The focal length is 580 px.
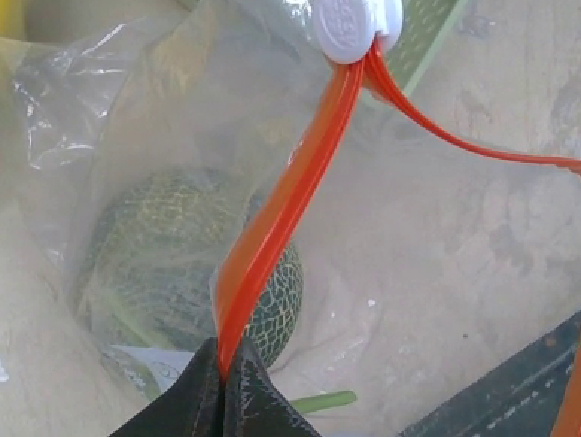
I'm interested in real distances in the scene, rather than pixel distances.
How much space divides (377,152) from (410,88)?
86 millimetres

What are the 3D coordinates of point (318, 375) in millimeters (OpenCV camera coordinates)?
(19, 110, 403)

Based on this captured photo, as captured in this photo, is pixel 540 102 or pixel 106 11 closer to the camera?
pixel 106 11

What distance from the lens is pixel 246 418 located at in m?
0.092

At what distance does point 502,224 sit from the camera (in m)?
0.463

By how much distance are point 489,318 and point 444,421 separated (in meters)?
0.087

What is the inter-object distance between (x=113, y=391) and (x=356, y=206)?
207mm

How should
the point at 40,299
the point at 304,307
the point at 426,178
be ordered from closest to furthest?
the point at 40,299, the point at 304,307, the point at 426,178

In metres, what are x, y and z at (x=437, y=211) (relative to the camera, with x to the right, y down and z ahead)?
(0.110, -0.005, 0.442)

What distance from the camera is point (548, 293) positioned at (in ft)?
1.561

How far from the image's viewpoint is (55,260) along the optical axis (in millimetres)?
343

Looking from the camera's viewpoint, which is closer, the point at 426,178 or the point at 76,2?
the point at 76,2

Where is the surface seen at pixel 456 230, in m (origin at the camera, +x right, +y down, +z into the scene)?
(0.126, 0.010, 0.448)

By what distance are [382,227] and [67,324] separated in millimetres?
226

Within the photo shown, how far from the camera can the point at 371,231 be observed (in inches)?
16.64

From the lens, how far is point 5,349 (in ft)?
1.093

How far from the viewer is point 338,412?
1.335 feet

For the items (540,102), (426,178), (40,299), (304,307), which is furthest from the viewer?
(540,102)

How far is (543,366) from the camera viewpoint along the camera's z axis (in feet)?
1.544

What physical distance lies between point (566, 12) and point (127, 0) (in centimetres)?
35.5

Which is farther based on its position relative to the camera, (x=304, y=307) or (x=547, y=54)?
(x=547, y=54)

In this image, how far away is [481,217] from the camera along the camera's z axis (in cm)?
45.6

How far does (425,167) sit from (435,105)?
1.91 inches
